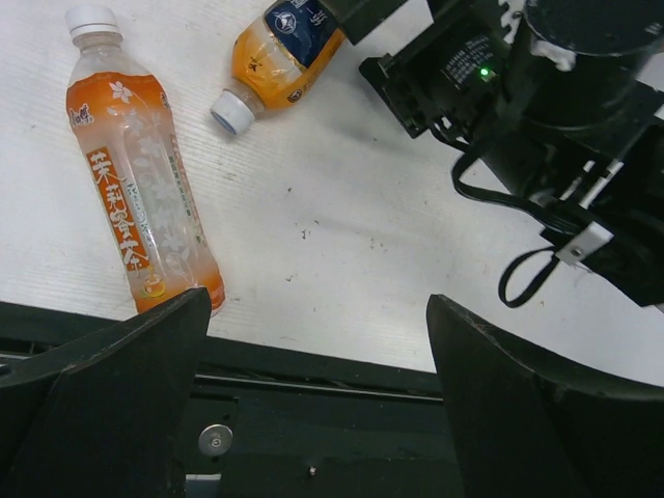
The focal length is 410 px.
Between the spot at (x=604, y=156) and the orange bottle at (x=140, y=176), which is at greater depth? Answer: Farther: the orange bottle at (x=140, y=176)
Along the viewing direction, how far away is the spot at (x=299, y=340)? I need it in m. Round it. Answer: 0.38 m from the camera.
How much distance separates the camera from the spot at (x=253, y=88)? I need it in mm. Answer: It's roughly 298 mm from the lens.
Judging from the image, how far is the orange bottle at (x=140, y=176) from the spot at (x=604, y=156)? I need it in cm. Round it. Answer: About 27 cm apart.
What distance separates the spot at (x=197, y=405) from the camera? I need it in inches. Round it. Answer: 14 in from the camera.
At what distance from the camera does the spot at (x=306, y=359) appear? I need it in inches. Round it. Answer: 15 in from the camera.
